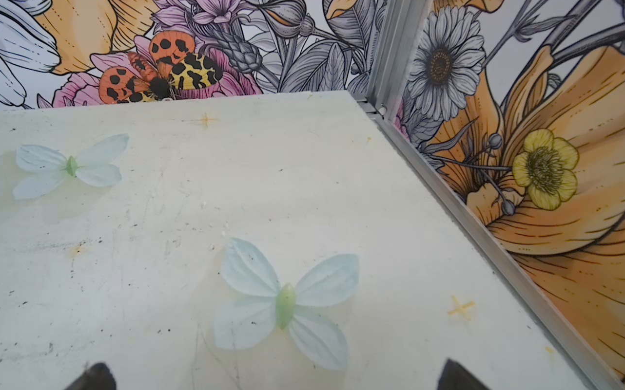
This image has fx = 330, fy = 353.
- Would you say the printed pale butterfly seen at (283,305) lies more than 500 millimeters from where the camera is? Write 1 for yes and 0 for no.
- 0
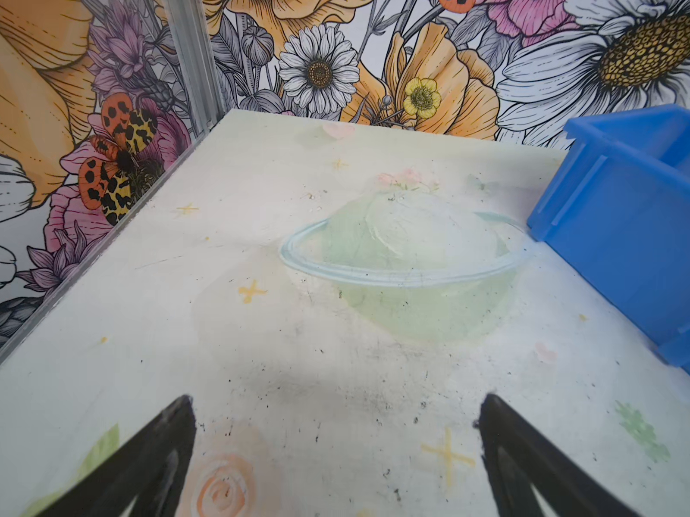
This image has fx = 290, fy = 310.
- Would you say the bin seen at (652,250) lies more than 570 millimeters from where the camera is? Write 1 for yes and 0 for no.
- 0
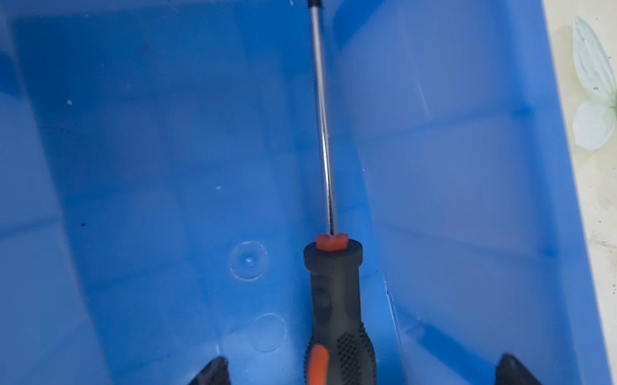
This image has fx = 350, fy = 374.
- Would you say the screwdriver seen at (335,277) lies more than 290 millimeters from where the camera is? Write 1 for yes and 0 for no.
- 0
